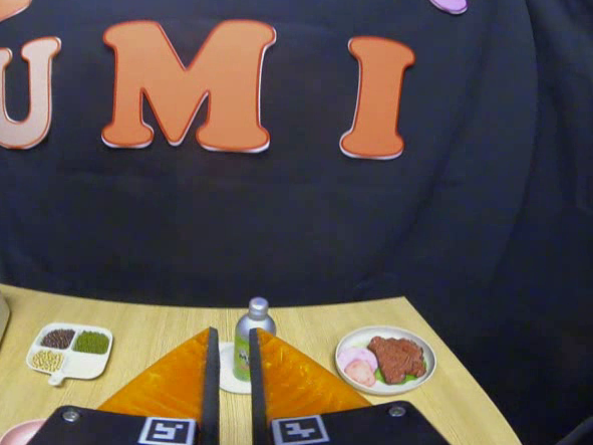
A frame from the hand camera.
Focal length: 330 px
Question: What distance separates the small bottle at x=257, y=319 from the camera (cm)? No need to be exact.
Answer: The depth is 44 centimeters.

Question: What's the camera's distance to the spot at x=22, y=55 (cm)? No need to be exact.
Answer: 46 centimeters or so.

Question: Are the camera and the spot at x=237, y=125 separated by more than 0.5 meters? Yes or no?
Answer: yes

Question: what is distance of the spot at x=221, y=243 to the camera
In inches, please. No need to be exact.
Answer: Somewhere near 29 inches.

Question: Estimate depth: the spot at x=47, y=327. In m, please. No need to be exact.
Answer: Close to 0.49 meters.

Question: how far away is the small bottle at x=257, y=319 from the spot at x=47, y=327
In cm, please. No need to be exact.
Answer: They're about 44 centimeters apart.

